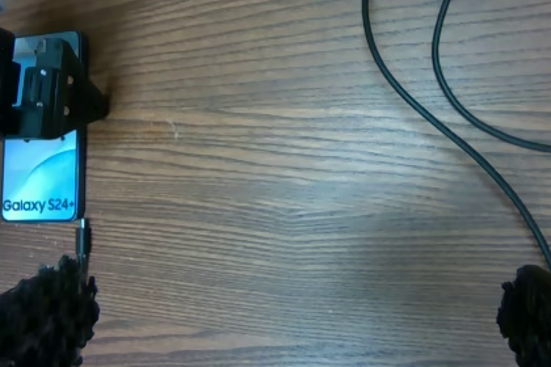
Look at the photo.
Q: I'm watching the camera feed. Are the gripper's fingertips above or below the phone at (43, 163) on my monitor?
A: In the picture, the gripper's fingertips are below the phone at (43, 163).
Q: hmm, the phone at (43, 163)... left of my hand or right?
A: Hmm, left.
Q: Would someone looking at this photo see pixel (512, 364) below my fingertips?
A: Yes.
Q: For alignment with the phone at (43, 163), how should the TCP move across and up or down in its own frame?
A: It's 21.4cm left and 9.6cm down in the gripper's frame.
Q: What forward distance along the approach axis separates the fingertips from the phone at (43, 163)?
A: Looks like 22.6cm.
